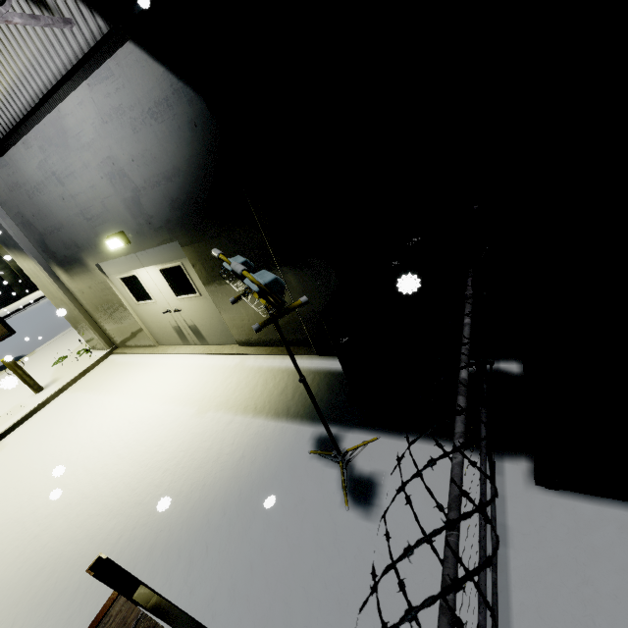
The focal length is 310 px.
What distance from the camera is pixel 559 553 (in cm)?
241

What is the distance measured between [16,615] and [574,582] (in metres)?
5.54

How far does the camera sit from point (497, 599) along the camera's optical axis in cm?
226

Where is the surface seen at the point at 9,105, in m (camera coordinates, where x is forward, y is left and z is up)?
(5.38, 5.22, 3.57)

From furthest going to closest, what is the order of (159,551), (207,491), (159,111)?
1. (159,111)
2. (207,491)
3. (159,551)

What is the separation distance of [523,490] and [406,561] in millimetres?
1228

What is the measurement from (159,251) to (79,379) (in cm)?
503

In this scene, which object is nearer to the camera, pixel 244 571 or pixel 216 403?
pixel 244 571

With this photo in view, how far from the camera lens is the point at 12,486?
5.56 meters

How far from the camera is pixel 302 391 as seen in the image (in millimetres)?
4977

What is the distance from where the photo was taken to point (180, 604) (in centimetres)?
303

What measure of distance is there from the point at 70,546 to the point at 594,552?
563 centimetres

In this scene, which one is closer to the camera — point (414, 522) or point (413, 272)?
point (414, 522)

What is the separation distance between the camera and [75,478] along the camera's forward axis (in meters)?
5.14

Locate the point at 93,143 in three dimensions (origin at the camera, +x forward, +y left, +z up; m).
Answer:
(5.12, 3.60, 2.78)

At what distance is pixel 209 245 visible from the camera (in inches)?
213

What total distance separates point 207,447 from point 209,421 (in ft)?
1.85

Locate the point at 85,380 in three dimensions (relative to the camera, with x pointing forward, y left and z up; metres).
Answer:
(8.32, 6.05, -1.76)

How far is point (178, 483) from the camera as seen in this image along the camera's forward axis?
4293mm

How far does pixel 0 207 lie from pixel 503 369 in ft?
35.6

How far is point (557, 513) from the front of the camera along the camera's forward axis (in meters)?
2.61

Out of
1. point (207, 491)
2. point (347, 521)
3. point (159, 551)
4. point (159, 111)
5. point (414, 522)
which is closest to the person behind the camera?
point (414, 522)

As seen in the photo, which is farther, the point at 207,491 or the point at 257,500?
the point at 207,491
